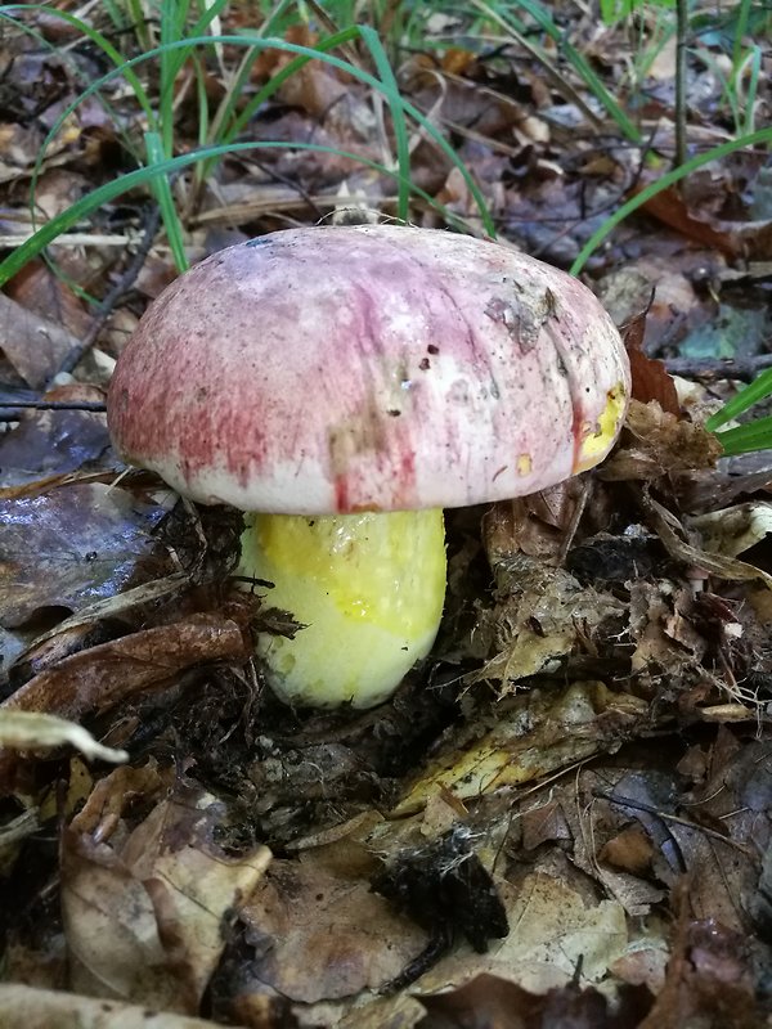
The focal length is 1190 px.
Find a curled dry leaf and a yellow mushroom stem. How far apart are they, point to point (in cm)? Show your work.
Curled dry leaf: pixel (530, 744), depth ≈ 26.6 cm
Yellow mushroom stem: pixel (348, 600), depth ≈ 26.9 cm
Difference across the image ≈ 5.2 cm
Depth difference = 26.9 − 26.6 = 0.3 cm
Distance = √(difference across the image² + depth difference²) = √(5.2² + 0.3²) = 5.2 cm
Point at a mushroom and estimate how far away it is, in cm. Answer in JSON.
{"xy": [363, 422], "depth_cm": 21.9}
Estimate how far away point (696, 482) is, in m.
0.30
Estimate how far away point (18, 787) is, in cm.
23.6
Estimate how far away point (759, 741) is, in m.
0.26
